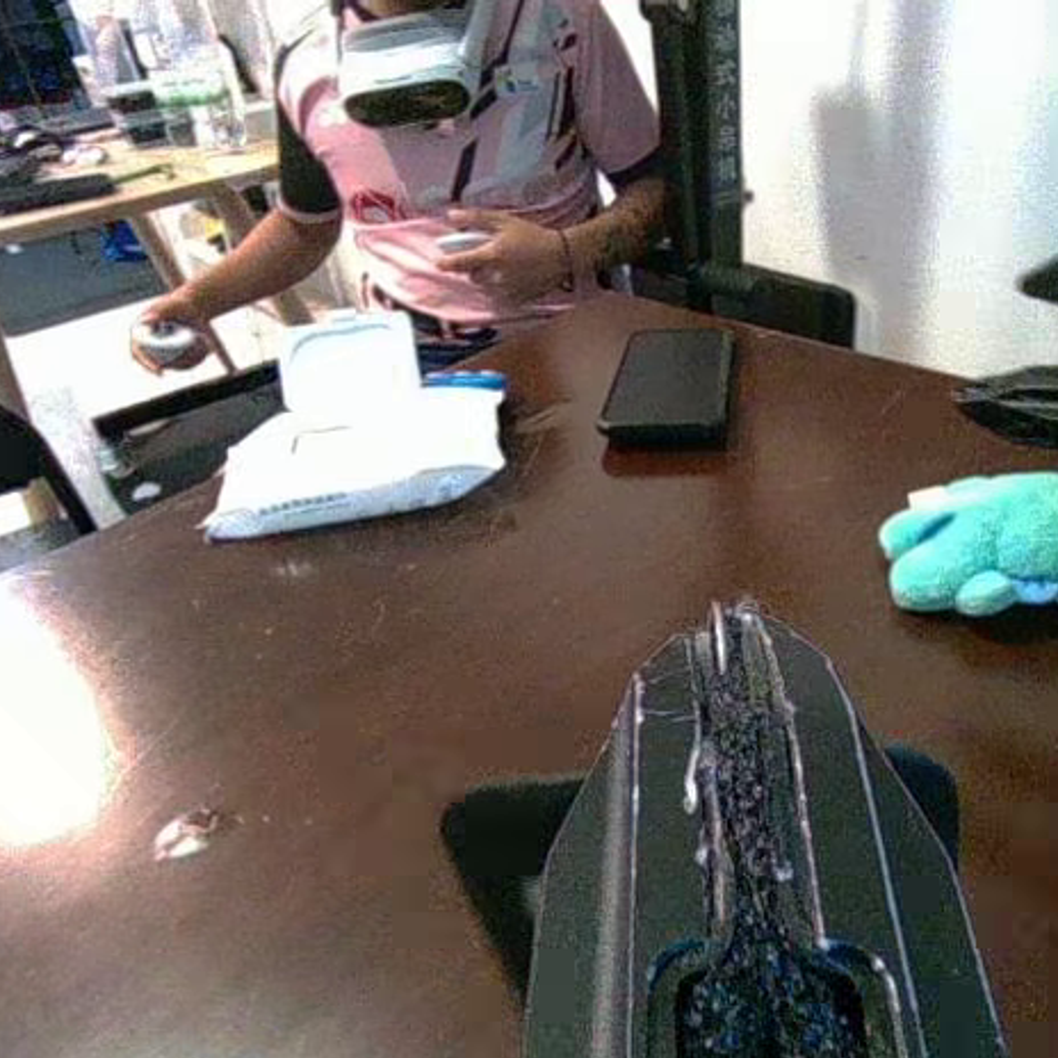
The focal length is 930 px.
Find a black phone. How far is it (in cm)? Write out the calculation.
Location: (669, 397)
Opposite edges: (612, 387), (730, 387)
Size in the image = 730 − 612 = 118 px
Real size ≈ 7.5 cm
Distance = focal length × real size / size in the image = 930 × 7.5 / 118 = 59.1 cm
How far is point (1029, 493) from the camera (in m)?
0.390
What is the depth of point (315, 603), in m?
0.457
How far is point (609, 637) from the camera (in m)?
0.411
